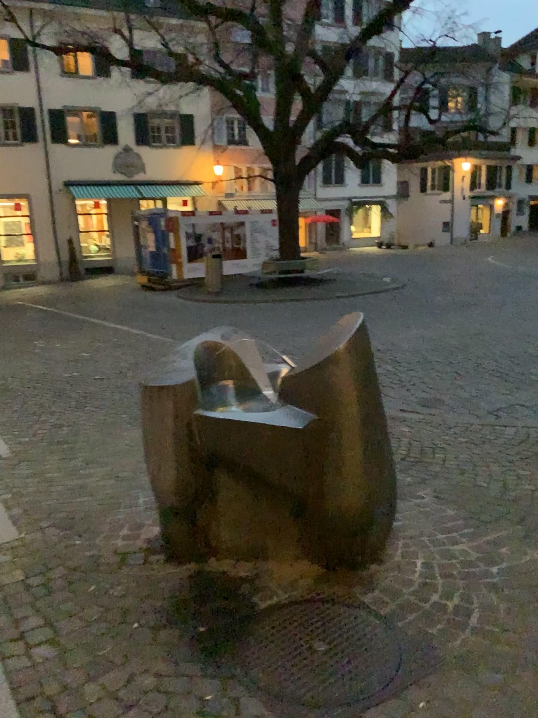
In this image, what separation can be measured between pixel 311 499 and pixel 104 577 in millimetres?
1013

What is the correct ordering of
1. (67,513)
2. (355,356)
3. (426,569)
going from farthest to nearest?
(67,513) → (426,569) → (355,356)

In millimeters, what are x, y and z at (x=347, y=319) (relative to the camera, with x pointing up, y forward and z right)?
(137, 2576, 347)

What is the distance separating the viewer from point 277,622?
2389 millimetres

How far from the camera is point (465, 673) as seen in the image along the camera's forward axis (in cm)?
207

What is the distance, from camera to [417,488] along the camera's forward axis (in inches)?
147

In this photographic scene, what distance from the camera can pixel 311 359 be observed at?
2688mm

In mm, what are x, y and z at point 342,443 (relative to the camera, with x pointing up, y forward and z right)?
(-393, 2523, 316)

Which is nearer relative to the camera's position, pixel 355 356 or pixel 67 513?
pixel 355 356

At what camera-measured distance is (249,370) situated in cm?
313

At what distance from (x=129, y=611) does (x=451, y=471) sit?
243 centimetres

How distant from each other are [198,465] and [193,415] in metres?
0.25

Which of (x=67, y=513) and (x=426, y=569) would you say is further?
(x=67, y=513)

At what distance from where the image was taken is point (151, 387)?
272 cm

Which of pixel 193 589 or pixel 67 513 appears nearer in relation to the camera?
pixel 193 589

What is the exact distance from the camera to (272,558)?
2822 millimetres

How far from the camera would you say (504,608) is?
8.05ft

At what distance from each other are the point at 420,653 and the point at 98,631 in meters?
1.23

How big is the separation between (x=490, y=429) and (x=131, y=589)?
11.1 feet

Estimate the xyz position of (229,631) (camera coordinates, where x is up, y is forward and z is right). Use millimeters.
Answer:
(-1106, 2336, -150)

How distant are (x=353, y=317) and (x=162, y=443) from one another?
41.0 inches

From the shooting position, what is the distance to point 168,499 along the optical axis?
280cm

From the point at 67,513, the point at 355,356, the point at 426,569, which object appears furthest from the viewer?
the point at 67,513
